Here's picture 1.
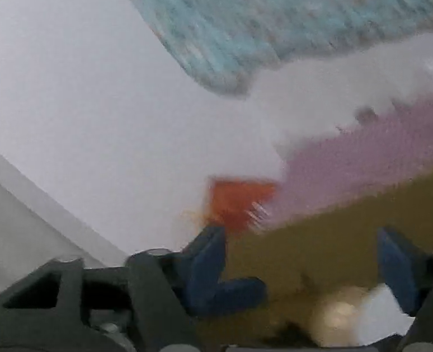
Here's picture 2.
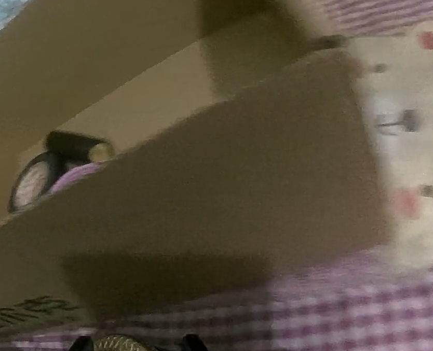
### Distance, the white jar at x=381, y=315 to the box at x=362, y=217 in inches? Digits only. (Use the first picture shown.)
3.9

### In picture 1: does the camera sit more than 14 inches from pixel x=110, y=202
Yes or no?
Yes

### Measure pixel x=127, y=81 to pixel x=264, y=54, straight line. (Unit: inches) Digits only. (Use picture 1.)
13.7

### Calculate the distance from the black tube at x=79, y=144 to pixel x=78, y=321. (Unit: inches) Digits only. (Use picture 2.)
5.3

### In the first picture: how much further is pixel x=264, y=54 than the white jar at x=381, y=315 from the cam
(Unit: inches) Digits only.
31.7

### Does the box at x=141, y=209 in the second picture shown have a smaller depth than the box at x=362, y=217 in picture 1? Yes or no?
Yes

